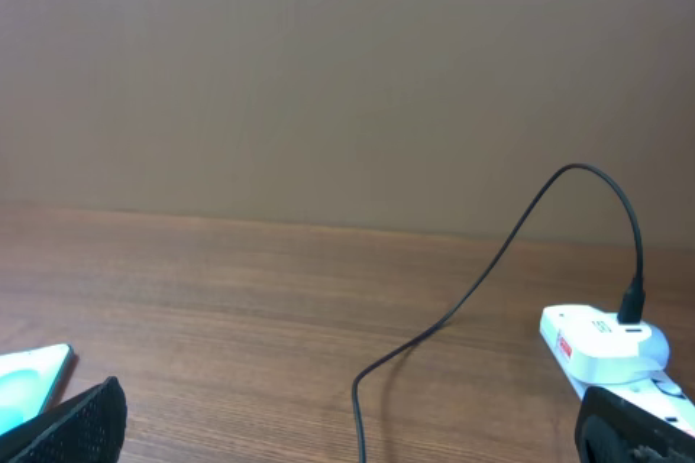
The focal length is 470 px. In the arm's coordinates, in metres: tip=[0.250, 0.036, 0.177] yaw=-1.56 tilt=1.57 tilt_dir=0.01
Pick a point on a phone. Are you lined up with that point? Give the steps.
Phone: at (6, 395)
Spot straight below the gripper: below the image
Gap right in the image: about -0.266 m
Gap up in the image: about 0.200 m
Image right, in the arm's axes = (cos(yaw), sin(yaw)) = (cos(-1.56), sin(-1.56)) = (0.011, -1.000)
Image up, in the arm's axes = (-sin(yaw), cos(yaw)) = (1.000, 0.011)
Move = gap right * image right + gap up * image up = -0.266 * (0.011, -1.000) + 0.200 * (1.000, 0.011) = (0.197, 0.268) m
Target = tip + move = (0.250, 0.036) + (0.197, 0.268) = (0.447, 0.304) m
Distance to move = sqrt(0.197^2 + 0.268^2) = 0.333 m
Lined up (within 0.02 m)? 0.333 >= 0.02, so no
